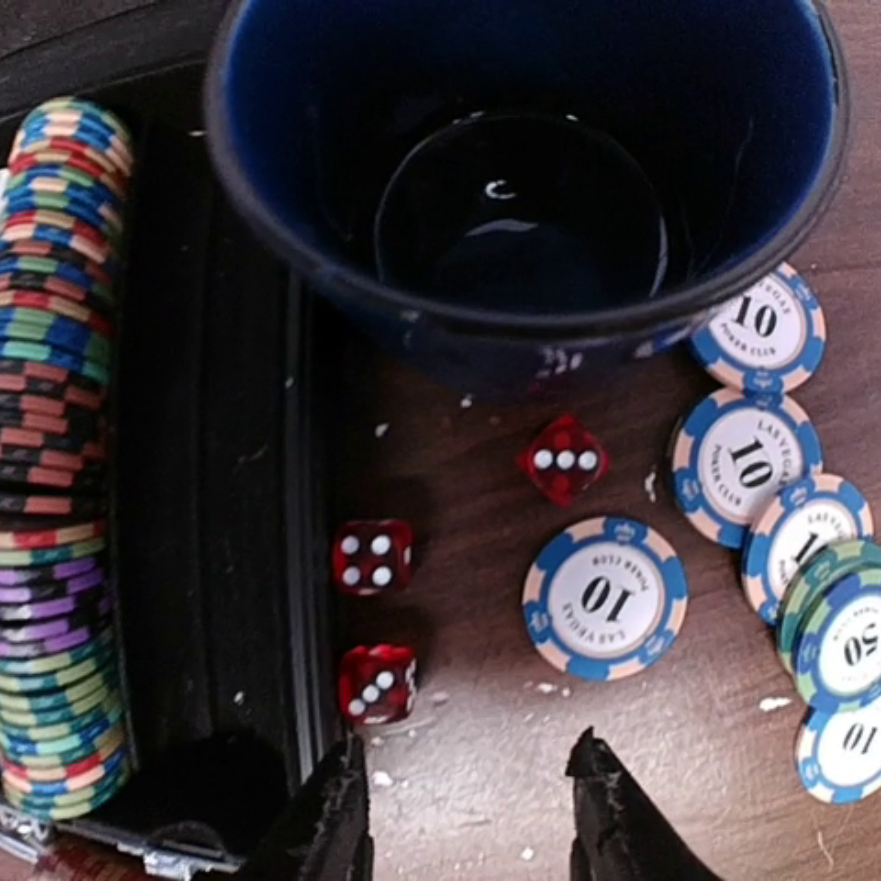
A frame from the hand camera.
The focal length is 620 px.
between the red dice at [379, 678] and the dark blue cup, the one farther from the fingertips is the dark blue cup.
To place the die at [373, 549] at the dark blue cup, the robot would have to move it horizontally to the right in the image.
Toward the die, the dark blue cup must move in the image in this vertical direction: down.
